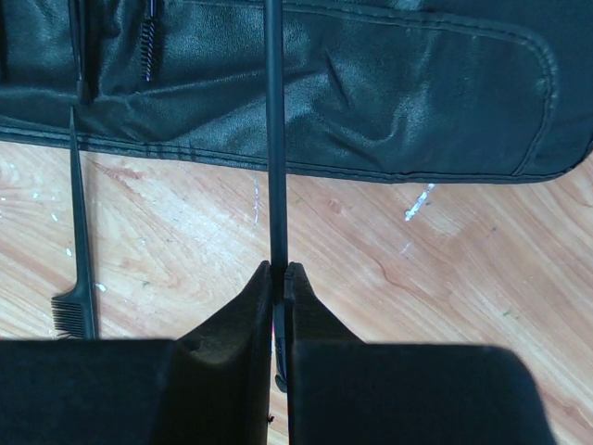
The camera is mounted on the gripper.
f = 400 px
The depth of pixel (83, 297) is 9in.
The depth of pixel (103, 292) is 9in.
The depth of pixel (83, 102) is 7in.
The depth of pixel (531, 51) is 7in.
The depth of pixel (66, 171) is 8in.
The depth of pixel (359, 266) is 9in.
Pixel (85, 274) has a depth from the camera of 9in.
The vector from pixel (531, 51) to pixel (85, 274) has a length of 10in.
